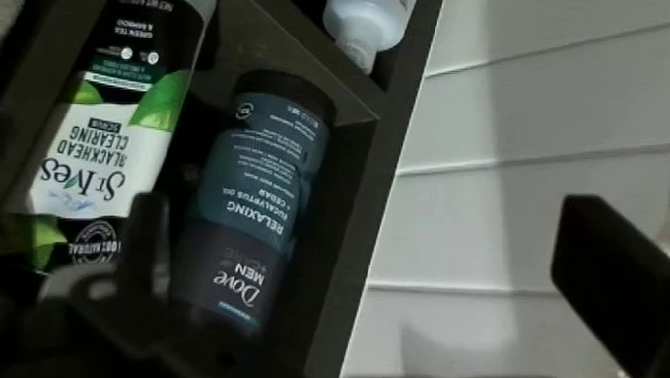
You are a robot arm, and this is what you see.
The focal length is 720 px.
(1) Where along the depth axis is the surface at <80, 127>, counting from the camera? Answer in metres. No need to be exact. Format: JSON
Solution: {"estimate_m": 0.32}
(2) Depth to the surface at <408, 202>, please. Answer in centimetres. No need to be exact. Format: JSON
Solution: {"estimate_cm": 42}
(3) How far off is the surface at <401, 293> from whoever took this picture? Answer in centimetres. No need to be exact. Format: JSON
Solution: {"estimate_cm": 39}
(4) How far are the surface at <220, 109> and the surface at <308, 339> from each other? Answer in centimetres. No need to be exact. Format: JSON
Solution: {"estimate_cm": 16}
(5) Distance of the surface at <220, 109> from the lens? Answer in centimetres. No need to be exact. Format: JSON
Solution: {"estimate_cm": 47}
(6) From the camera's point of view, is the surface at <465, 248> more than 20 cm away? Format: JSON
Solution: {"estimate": true}
